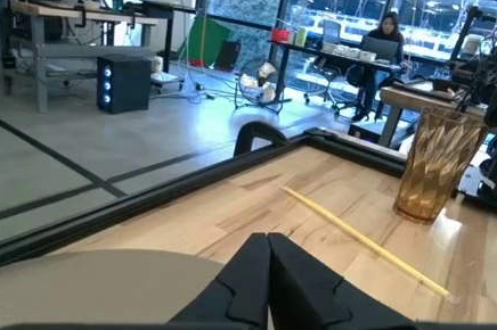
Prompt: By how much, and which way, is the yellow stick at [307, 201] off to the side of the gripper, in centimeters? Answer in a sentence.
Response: Measured sideways from the fingers, the position of the yellow stick at [307, 201] is 9.4 cm to the right.

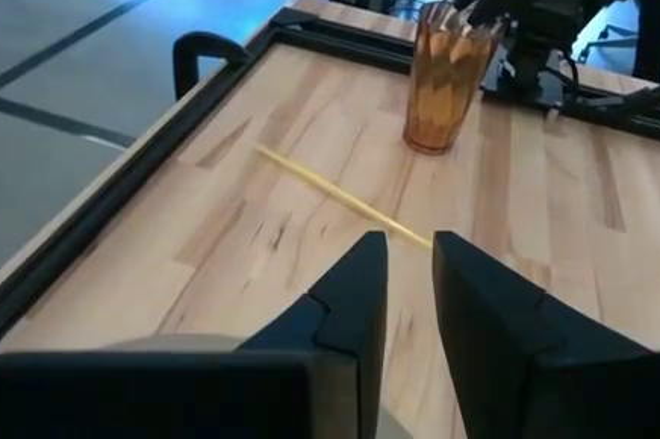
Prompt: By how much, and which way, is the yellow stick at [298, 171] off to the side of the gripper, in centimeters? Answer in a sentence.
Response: Measured sideways from the fingers, the position of the yellow stick at [298, 171] is 8.5 cm to the left.

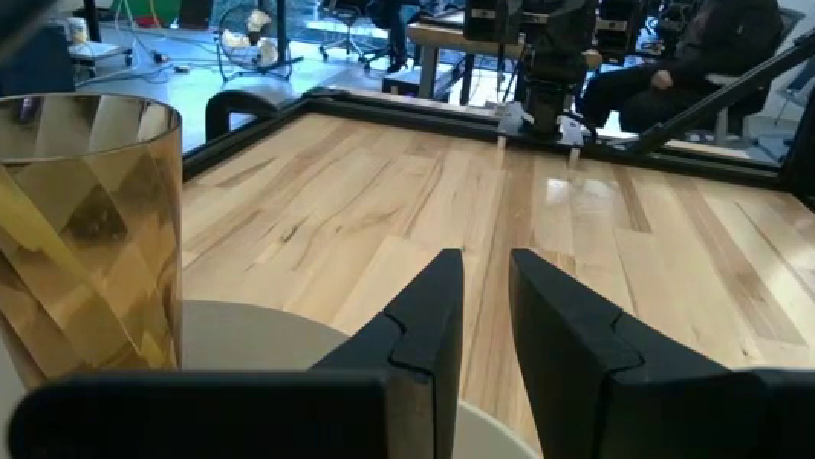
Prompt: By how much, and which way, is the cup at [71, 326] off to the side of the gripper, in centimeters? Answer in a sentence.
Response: Measured sideways from the fingers, the position of the cup at [71, 326] is 15.7 cm to the left.

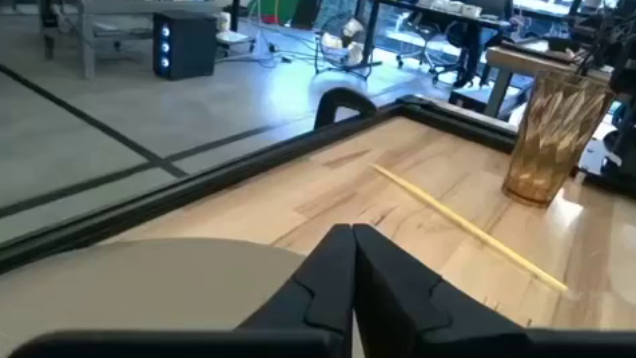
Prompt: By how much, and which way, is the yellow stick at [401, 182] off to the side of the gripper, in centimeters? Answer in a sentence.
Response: Measured sideways from the fingers, the position of the yellow stick at [401, 182] is 9.7 cm to the right.

